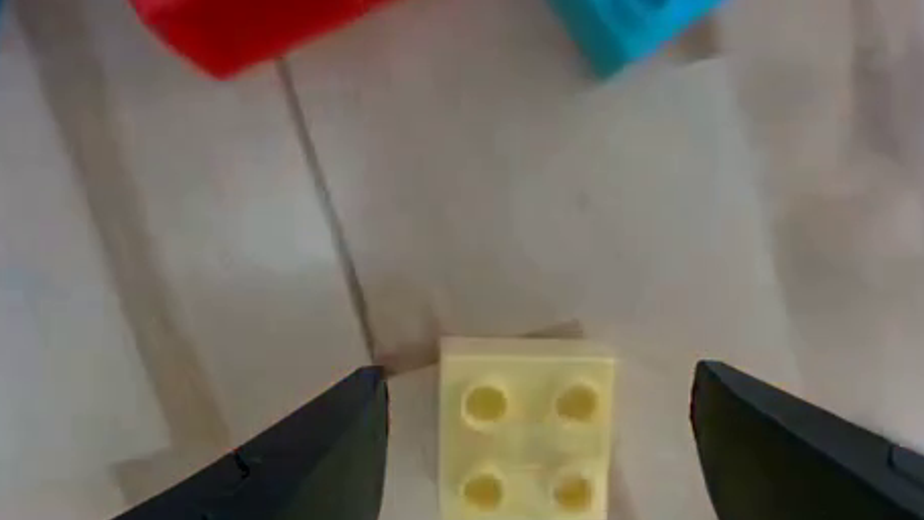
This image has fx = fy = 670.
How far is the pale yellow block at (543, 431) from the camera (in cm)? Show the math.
Actual span ≈ 3.2 cm
Edge pixels: (439, 431), (612, 431)
Apparent span = 612 - 439 = 173 px
Distance from the camera = focal length · actual span / apparent span = 670 · 3.2 / 173 = 12.4 cm
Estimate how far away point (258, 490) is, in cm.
6.6
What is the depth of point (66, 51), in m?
0.128
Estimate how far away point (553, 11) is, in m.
0.135
